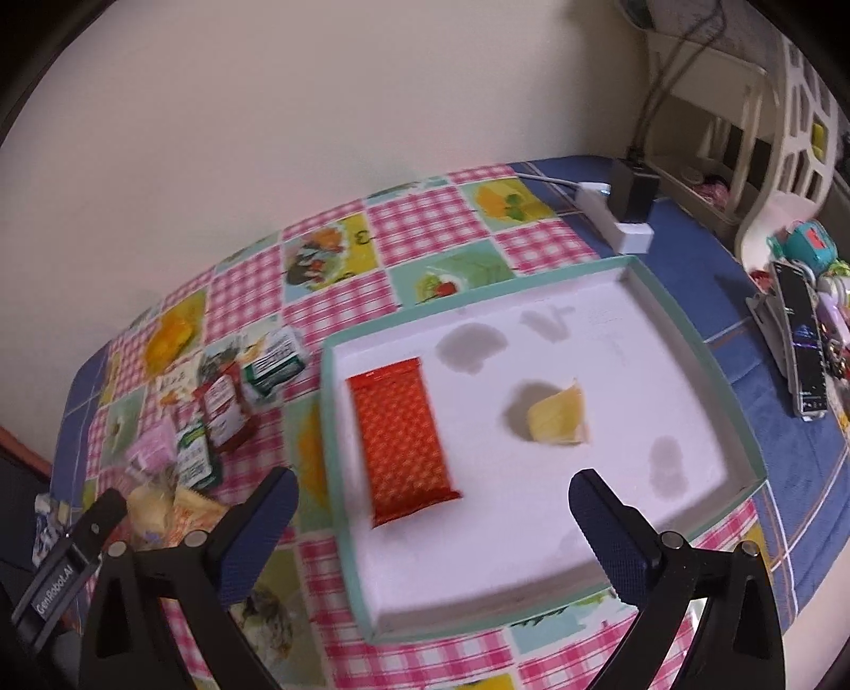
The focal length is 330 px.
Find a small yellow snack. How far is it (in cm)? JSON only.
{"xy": [557, 419], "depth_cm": 18.6}
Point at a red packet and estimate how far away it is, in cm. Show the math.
Pixel: (401, 441)
Opposite edges: (362, 451), (437, 429)
Span in pixels = sqrt((437 - 362)^2 + (451 - 429)^2) = 78 px
True span ≈ 5.5 cm
Distance = focal length * true span / span in pixels = 330 * 5.5 / 78 = 23.3 cm
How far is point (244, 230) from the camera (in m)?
0.397
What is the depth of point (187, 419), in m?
0.287
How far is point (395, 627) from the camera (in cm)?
16.5
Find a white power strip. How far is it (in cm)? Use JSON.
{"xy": [630, 238], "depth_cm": 28.2}
